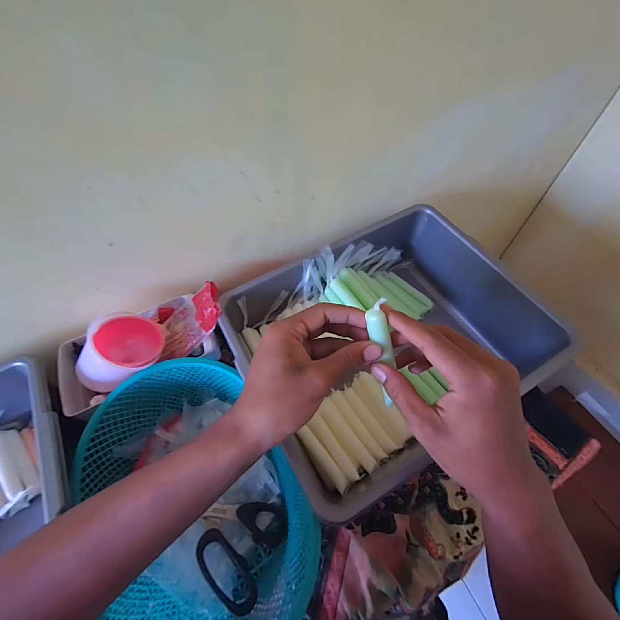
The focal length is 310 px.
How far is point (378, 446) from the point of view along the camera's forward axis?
15.84 inches

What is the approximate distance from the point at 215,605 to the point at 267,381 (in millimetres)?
286

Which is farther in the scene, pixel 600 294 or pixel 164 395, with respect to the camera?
pixel 600 294

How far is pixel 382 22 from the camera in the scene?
1.199 feet

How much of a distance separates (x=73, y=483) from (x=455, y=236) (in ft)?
1.916

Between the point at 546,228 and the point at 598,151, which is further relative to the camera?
the point at 546,228

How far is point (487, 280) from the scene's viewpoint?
1.503 feet

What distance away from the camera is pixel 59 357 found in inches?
16.51

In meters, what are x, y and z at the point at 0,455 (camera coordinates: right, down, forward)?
(-0.408, 0.191, 0.404)

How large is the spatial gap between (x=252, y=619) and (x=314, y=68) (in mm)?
592

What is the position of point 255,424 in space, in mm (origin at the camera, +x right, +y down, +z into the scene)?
(-39, 83, 221)

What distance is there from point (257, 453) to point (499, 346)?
1.376 ft

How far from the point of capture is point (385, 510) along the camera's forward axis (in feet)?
1.264

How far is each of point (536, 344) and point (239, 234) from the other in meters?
0.438

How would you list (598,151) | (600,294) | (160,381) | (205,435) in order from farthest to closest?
(600,294), (598,151), (160,381), (205,435)

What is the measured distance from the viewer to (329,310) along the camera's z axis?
262 mm

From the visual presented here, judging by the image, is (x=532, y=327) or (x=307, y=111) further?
(x=532, y=327)

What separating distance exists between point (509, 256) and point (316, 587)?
1.000m

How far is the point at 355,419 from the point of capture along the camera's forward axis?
16.67 inches

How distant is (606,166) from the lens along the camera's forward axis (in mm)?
684

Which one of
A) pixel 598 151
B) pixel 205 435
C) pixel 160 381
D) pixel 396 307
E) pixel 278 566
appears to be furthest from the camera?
pixel 598 151

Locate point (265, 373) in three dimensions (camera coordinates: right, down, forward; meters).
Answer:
(-0.033, 0.048, 0.232)

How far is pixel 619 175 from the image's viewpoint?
2.207 feet
